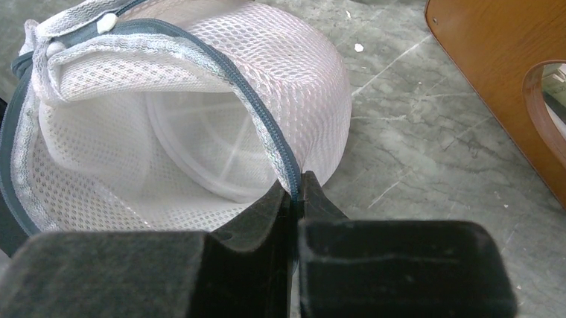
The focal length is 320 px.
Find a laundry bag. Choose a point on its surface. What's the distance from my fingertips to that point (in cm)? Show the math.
Where the fingertips would meet: at (299, 178), depth: about 14.9 cm
Laundry bag: at (179, 103), depth: about 23.2 cm
Ahead = object depth - fingertip depth = 23.2 - 14.9 = 8.3 cm
Right of the fingertips: about -8.9 cm
Down from the fingertips: about -4.3 cm
Straight-line distance = sqrt(ahead^2 + right^2 + down^2) = sqrt(8.3^2 + (-8.9)^2 + (-4.3)^2) = 12.9 cm
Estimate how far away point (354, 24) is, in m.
0.262
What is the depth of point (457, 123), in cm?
23.9
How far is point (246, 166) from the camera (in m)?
0.249
